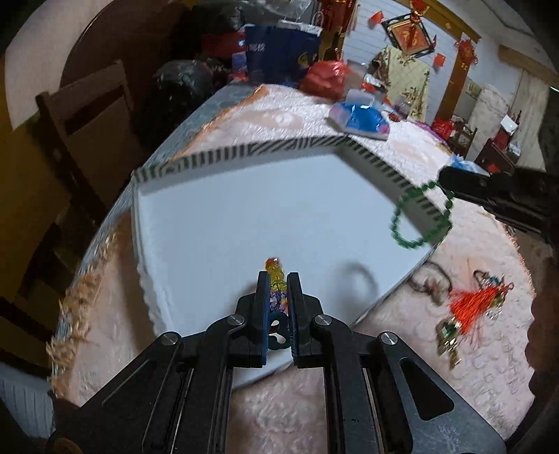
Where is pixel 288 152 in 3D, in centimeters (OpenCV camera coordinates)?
(1.6, -10.8, 29.2)

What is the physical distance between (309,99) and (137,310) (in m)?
0.682

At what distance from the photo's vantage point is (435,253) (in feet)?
0.739

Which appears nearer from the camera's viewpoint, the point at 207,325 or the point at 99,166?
the point at 207,325

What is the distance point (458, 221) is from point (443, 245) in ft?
0.368

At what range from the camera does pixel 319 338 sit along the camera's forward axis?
7.2cm

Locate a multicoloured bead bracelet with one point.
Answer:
(276, 275)

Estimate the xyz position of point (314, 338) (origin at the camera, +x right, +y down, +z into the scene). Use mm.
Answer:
(15, 42, 74)

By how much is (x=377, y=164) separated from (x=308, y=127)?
190 millimetres

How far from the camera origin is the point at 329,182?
0.280 meters

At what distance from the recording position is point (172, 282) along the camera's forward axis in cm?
15.8

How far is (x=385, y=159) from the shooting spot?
37.9 centimetres

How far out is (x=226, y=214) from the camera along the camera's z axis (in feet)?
0.704

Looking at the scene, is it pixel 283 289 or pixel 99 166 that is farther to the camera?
pixel 99 166

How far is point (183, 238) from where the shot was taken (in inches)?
7.36

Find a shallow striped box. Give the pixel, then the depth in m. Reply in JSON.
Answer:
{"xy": [244, 150], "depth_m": 0.255}

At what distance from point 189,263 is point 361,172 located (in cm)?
27.6

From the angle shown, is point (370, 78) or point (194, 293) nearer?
point (194, 293)

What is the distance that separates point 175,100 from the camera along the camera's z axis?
0.565 m

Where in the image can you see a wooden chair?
(87,115)
